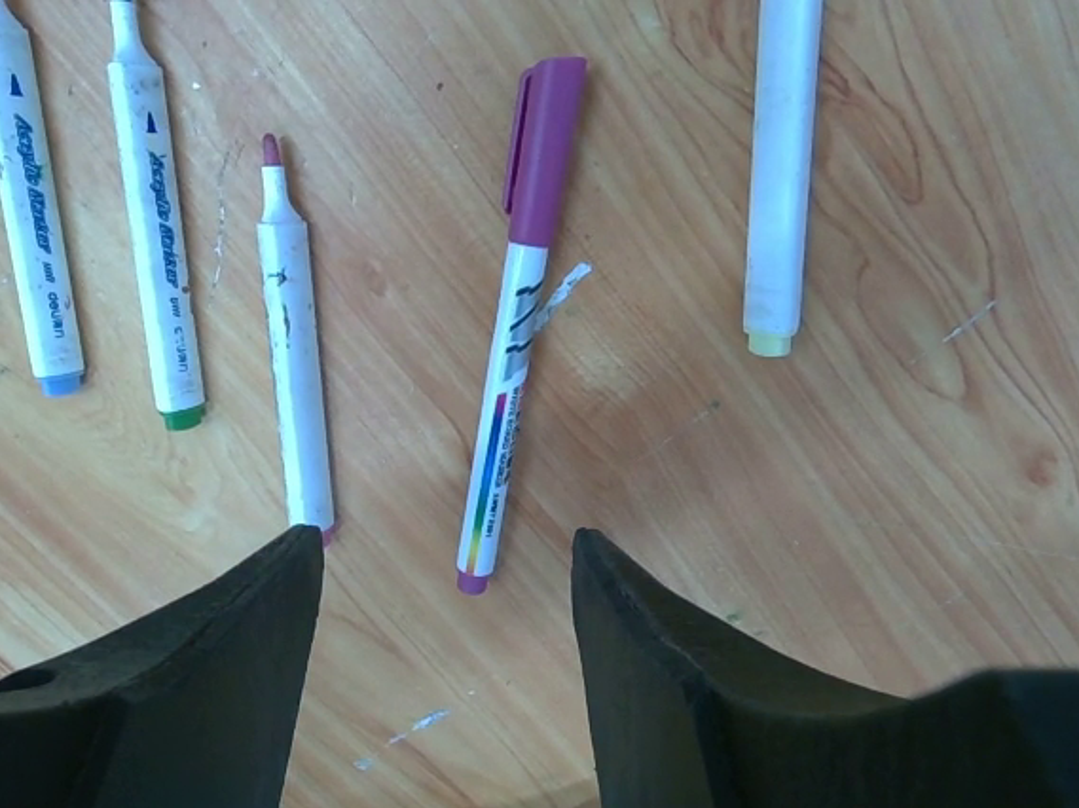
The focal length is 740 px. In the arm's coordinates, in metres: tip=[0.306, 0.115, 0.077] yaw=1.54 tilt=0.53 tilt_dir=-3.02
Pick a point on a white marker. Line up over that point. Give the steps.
White marker: at (2, 55)
Spot straight below the gripper: (470, 454)
Gap right in the picture ~ -0.113 m
Gap up in the picture ~ 0.099 m
Picture right, in the arm's axes = (cos(yaw), sin(yaw)) = (cos(1.54), sin(1.54)) = (0.031, 1.000)
Picture up, in the arm's axes = (-sin(yaw), cos(yaw)) = (-1.000, 0.031)
Move = gap right * picture right + gap up * picture up = -0.113 * (0.031, 1.000) + 0.099 * (-1.000, 0.031) = (-0.103, -0.110) m
Goal = tip + move = (0.306, 0.115) + (-0.103, -0.110) = (0.203, 0.005) m
Distance to move = sqrt((-0.103)**2 + (-0.110)**2) = 0.151 m
Lined up before moving (within 0.02 m)? 0.151 >= 0.02, so no
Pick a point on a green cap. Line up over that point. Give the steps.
Green cap: at (188, 418)
Spot straight below the gripper: (470, 454)
Gap right in the picture ~ -0.079 m
Gap up in the picture ~ 0.008 m
Picture right, in the arm's axes = (cos(yaw), sin(yaw)) = (cos(1.54), sin(1.54)) = (0.031, 1.000)
Picture up, in the arm's axes = (-sin(yaw), cos(yaw)) = (-1.000, 0.031)
Move = gap right * picture right + gap up * picture up = -0.079 * (0.031, 1.000) + 0.008 * (-1.000, 0.031) = (-0.010, -0.079) m
Goal = tip + move = (0.306, 0.115) + (-0.010, -0.079) = (0.296, 0.036) m
Distance to move = sqrt((-0.010)**2 + (-0.079)**2) = 0.080 m
Lined up before moving (within 0.02 m)? 0.080 >= 0.02, so no
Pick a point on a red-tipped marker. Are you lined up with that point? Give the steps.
Red-tipped marker: at (274, 160)
Spot straight below the gripper: (470, 454)
Gap right in the picture ~ -0.048 m
Gap up in the picture ~ 0.075 m
Picture right, in the arm's axes = (cos(yaw), sin(yaw)) = (cos(1.54), sin(1.54)) = (0.031, 1.000)
Picture up, in the arm's axes = (-sin(yaw), cos(yaw)) = (-1.000, 0.031)
Move = gap right * picture right + gap up * picture up = -0.048 * (0.031, 1.000) + 0.075 * (-1.000, 0.031) = (-0.076, -0.046) m
Goal = tip + move = (0.306, 0.115) + (-0.076, -0.046) = (0.230, 0.069) m
Distance to move = sqrt((-0.076)**2 + (-0.046)**2) = 0.089 m
Lined up (within 0.02 m)? 0.089 >= 0.02, so no
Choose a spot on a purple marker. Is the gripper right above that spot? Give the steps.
Purple marker: at (550, 86)
Spot straight below the gripper: (470, 454)
Gap right in the picture ~ 0.018 m
Gap up in the picture ~ 0.091 m
Picture right, in the arm's axes = (cos(yaw), sin(yaw)) = (cos(1.54), sin(1.54)) = (0.031, 1.000)
Picture up, in the arm's axes = (-sin(yaw), cos(yaw)) = (-1.000, 0.031)
Move = gap right * picture right + gap up * picture up = 0.018 * (0.031, 1.000) + 0.091 * (-1.000, 0.031) = (-0.090, 0.021) m
Goal = tip + move = (0.306, 0.115) + (-0.090, 0.021) = (0.216, 0.136) m
Distance to move = sqrt((-0.090)**2 + 0.021**2) = 0.092 m
Lined up (within 0.02 m)? 0.092 >= 0.02, so no
